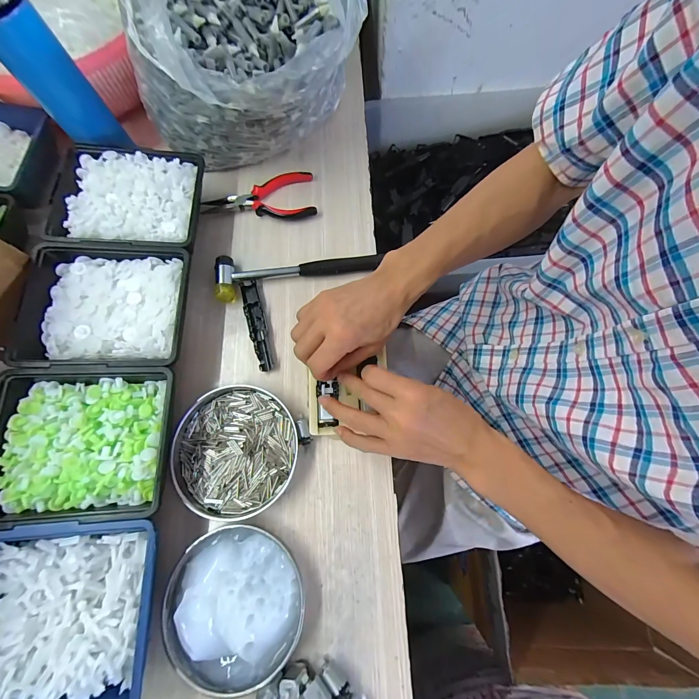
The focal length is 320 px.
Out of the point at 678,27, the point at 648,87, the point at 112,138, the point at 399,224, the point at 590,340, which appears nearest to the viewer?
the point at 678,27

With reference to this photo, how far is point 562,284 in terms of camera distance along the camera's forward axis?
0.312 meters

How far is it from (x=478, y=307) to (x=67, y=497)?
1.693 ft

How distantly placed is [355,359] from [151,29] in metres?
0.361

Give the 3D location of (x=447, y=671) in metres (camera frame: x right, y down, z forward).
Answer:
(0.172, 0.564, 0.567)

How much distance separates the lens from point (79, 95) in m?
0.391

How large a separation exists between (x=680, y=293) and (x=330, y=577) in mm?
369

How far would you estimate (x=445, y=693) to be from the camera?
0.503 metres

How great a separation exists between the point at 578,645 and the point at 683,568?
0.569 meters

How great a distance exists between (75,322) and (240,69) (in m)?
0.333

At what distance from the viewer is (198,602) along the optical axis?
29.5cm

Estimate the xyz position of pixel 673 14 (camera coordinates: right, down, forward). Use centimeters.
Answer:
(19.8, -20.4, 19.7)

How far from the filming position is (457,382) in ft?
1.518

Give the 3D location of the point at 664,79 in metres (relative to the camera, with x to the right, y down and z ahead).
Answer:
(0.208, -0.179, 0.214)

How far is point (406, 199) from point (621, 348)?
1.738 feet

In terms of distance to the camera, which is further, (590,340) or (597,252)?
(590,340)

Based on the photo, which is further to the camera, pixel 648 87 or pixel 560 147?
pixel 560 147

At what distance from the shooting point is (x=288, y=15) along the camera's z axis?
0.372 metres

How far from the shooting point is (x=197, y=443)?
360 millimetres

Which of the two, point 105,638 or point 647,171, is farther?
point 105,638

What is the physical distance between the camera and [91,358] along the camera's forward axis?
1.133ft

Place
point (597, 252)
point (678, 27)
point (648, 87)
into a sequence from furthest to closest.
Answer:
point (597, 252) > point (648, 87) > point (678, 27)

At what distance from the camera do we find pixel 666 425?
23.1 cm
